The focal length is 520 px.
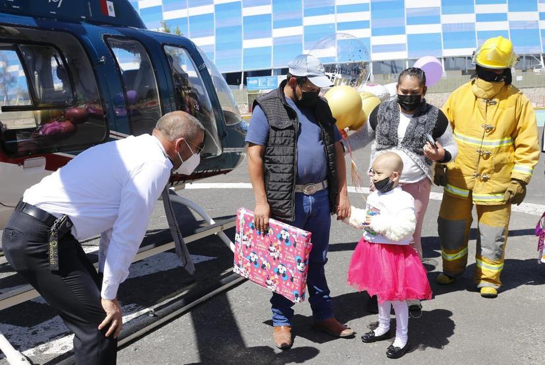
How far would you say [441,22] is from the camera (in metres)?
38.1

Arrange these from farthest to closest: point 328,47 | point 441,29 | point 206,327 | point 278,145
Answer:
point 441,29
point 328,47
point 206,327
point 278,145

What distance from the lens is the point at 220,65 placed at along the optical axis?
139 ft

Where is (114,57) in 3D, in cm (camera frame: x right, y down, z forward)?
(-147, -116, 480)

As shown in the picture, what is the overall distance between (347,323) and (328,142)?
1425 millimetres

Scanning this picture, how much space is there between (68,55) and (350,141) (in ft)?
8.55

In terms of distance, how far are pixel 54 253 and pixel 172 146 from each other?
737mm

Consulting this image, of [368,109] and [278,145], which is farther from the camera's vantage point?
[368,109]

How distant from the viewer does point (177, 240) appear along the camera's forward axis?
4.00 meters

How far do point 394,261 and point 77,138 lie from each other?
2905 mm

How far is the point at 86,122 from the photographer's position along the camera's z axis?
4582mm

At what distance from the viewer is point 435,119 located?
3.94 meters

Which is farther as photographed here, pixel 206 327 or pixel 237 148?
pixel 237 148

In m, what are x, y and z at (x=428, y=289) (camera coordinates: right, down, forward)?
(1.01, 0.69, 3.36)

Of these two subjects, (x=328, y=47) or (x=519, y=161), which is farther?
(x=328, y=47)

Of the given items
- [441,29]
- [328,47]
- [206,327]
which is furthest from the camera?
[441,29]

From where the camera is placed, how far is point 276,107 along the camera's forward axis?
11.1 feet

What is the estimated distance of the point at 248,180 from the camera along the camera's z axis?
410 inches

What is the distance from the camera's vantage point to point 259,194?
11.3ft

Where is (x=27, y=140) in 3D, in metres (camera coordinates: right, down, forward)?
(-1.98, -0.34, 4.19)

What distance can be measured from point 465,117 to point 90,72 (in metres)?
3.30

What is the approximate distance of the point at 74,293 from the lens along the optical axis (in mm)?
2418

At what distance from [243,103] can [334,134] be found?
106 ft
